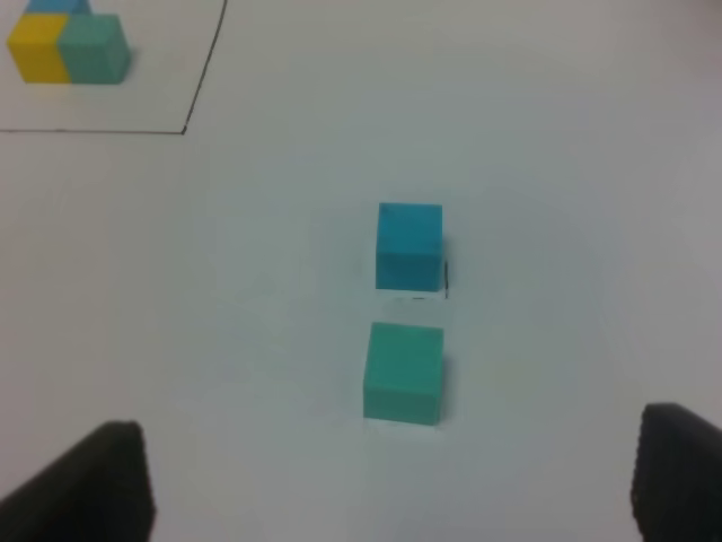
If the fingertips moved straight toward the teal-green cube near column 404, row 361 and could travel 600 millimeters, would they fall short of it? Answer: no
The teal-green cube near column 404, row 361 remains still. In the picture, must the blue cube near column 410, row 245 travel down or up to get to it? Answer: down
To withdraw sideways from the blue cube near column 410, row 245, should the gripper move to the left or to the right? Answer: left
